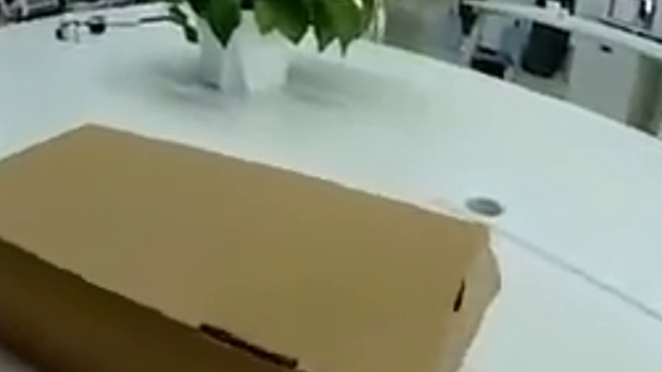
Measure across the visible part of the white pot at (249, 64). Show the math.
True size ≈ 14.1 cm
Edges: (200, 56), (292, 51)
Apparent size = √((292 − 200)² + (56 − 51)²) = 92 px
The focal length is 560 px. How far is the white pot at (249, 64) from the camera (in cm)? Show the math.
Depth = focal length × true size / apparent size = 560 × 14.1 / 92 = 85.8 cm
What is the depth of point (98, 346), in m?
0.248
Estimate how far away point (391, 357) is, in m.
0.196
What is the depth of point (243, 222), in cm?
27.4
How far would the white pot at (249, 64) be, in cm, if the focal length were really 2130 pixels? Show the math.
Depth = focal length × true size / apparent size = 2130 × 14.1 / 92 = 326.4 cm
